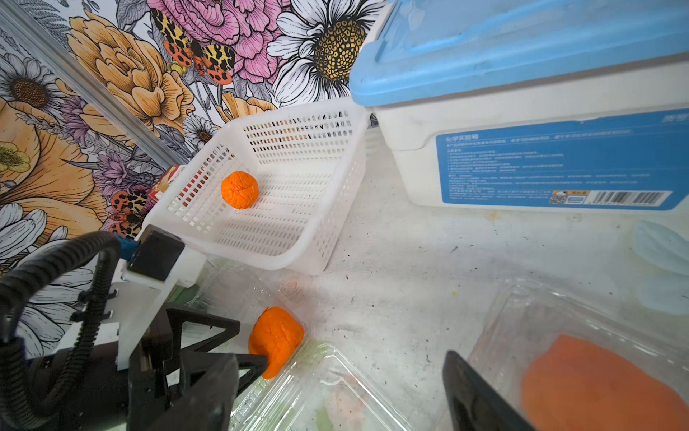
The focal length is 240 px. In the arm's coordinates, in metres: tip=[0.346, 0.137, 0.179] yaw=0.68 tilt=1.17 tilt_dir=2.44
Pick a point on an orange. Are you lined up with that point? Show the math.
Orange: at (596, 380)
Going straight down, the gripper lands at: (414, 400)
Offset right in the image ≈ 0.117 m
Offset up in the image ≈ 0.003 m
Image right, in the arm's axes = (cos(yaw), sin(yaw)) = (cos(0.68), sin(0.68)) = (0.778, 0.629)
Image up, in the arm's axes = (-sin(yaw), cos(yaw)) = (-0.629, 0.778)
Move = offset right × image right + offset up × image up = 0.117 × (0.778, 0.629) + 0.003 × (-0.629, 0.778) = (0.089, 0.076) m
New position = tip + move = (0.346, 0.137) + (0.089, 0.076) = (0.435, 0.213) m
Distance to move = √(0.089² + 0.076²) = 0.117 m
Lined up (within 0.02 m)? 0.117 ≥ 0.02, so no
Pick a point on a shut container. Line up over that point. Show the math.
Shut container: at (559, 328)
Going straight down, the gripper lands at: (414, 400)
Offset right in the image ≈ 0.132 m
Offset up in the image ≈ 0.046 m
Image right, in the arm's axes = (cos(yaw), sin(yaw)) = (cos(0.68), sin(0.68)) = (0.778, 0.629)
Image up, in the arm's axes = (-sin(yaw), cos(yaw)) = (-0.629, 0.778)
Move = offset right × image right + offset up × image up = 0.132 × (0.778, 0.629) + 0.046 × (-0.629, 0.778) = (0.074, 0.119) m
New position = tip + move = (0.346, 0.137) + (0.074, 0.119) = (0.420, 0.256) m
Distance to move = √(0.074² + 0.119²) = 0.140 m
Lined up to begin with (within 0.02 m)? 0.140 ≥ 0.02, so no
